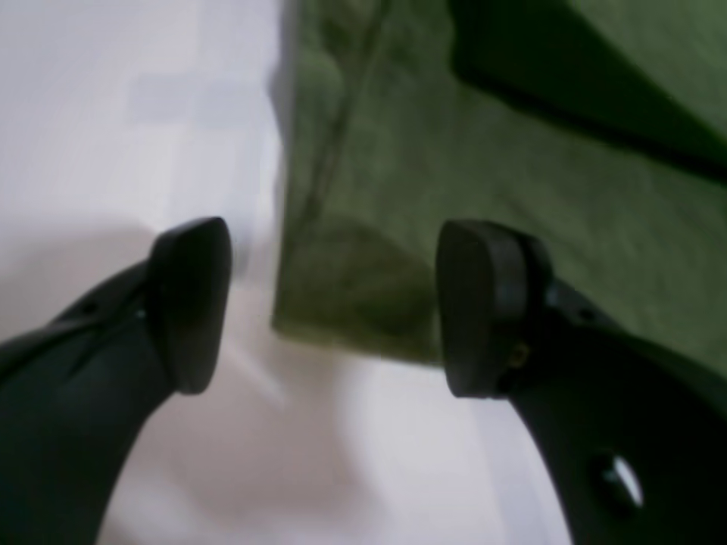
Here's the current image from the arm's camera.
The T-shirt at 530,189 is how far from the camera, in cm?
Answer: ~15.1 centimetres
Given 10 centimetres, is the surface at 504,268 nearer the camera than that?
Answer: yes
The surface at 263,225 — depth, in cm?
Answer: ~14.7 centimetres
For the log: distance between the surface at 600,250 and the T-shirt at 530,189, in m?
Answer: ~0.031 metres
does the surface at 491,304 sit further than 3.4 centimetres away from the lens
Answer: yes
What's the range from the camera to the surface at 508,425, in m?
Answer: ~0.126 metres
